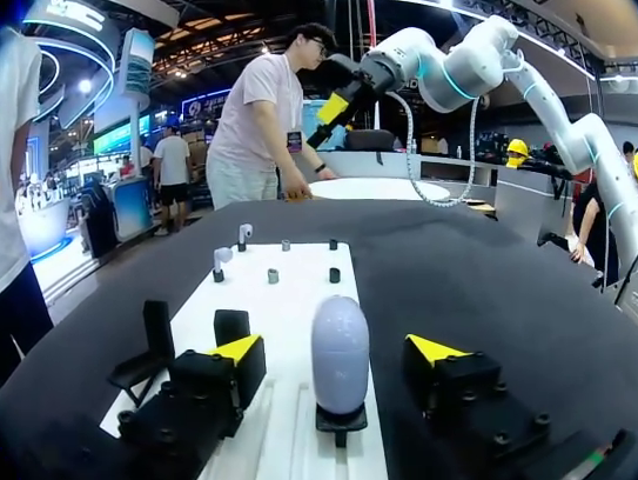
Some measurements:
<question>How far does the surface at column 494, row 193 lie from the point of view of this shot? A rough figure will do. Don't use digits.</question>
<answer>One thousand nine hundred eighty-three millimetres</answer>
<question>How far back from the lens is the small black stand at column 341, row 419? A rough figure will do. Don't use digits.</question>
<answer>Seventy-eight millimetres</answer>
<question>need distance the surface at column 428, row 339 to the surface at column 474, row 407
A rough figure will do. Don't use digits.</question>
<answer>One hundred fourteen millimetres</answer>
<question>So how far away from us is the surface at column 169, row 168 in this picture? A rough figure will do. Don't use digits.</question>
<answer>Two thousand two hundred ninety-two millimetres</answer>
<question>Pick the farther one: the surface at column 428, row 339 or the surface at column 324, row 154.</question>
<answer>The surface at column 324, row 154</answer>
